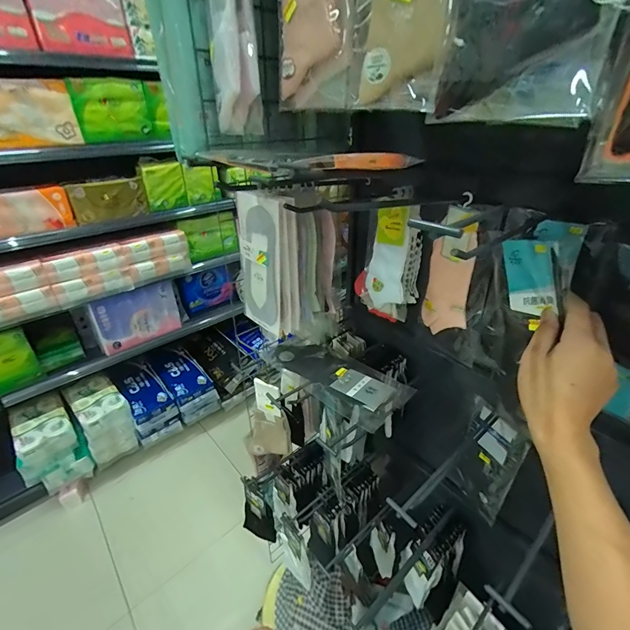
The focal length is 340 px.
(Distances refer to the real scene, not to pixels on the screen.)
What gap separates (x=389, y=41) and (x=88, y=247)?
1498mm

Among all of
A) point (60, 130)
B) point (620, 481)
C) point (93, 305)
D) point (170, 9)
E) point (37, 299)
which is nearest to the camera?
point (170, 9)

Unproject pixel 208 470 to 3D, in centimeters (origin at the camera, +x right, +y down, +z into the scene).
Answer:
(-66.5, 97.4, 210.9)

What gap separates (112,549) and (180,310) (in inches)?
52.60

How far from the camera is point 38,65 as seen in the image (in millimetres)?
932

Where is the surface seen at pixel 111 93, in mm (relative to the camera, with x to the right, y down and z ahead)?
(-732, -798, 1216)

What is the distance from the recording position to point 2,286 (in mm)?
1221

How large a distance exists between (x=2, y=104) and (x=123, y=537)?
2.033m

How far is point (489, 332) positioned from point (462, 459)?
358mm

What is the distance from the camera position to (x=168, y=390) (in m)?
1.927

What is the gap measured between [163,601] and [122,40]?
2221mm

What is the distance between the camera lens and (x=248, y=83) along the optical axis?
390mm

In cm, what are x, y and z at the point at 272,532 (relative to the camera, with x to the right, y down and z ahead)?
(-10.7, 54.3, 84.2)

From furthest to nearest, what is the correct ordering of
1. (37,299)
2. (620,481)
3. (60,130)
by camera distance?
1. (37,299)
2. (60,130)
3. (620,481)

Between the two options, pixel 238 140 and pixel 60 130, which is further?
pixel 60 130

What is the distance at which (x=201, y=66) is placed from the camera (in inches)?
17.59

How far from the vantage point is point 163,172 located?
1.527 m

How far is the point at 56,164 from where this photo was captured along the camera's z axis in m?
1.204

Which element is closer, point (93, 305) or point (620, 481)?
point (620, 481)

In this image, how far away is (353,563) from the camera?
0.716m

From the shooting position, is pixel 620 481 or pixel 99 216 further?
pixel 99 216

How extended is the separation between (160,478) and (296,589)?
4.050 ft

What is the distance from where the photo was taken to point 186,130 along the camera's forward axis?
1.584 feet
